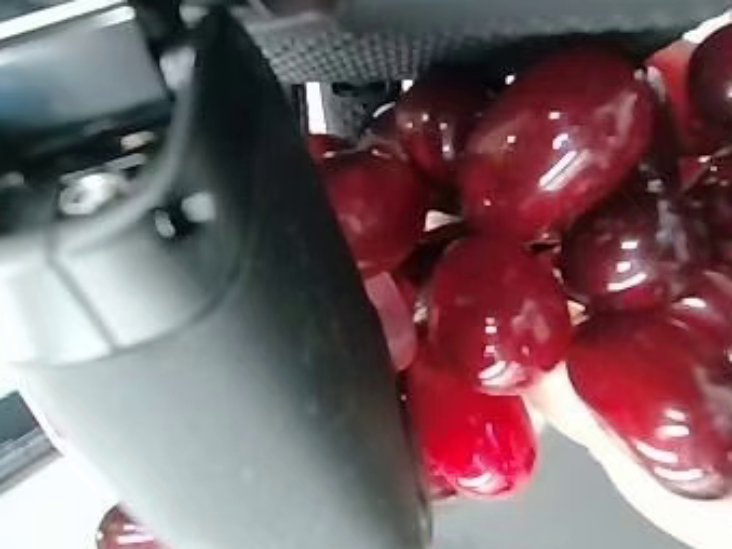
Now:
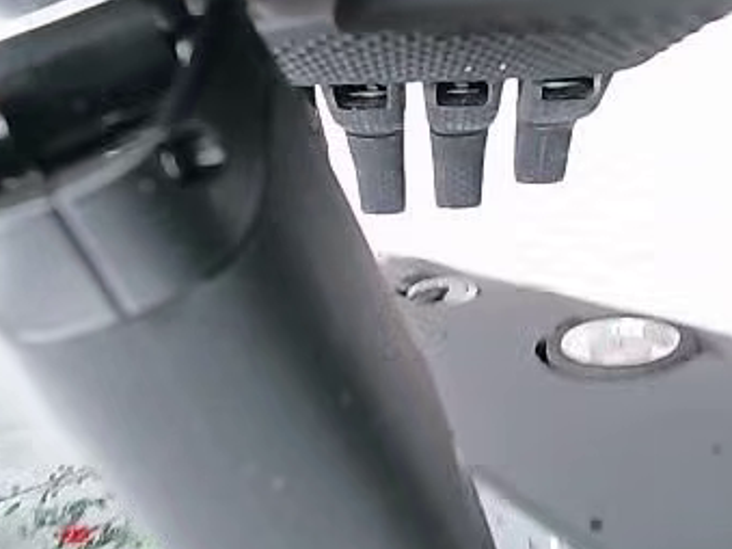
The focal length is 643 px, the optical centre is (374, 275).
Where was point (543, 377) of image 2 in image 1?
hidden
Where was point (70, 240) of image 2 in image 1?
moved
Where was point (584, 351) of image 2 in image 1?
hidden
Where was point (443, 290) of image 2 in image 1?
hidden
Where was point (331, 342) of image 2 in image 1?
on the gripper
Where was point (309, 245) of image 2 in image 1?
on the gripper
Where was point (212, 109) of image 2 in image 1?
on the gripper
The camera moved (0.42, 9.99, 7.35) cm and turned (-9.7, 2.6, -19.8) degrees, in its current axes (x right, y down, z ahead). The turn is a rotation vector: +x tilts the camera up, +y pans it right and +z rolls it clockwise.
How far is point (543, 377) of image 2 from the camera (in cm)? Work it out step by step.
Match in image 1: hidden, so can't triangulate
Estimated depth ≈ 84.0 cm
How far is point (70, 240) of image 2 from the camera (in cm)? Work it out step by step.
Match in image 1: it moved, so can't triangulate
Estimated depth ≈ 5.0 cm
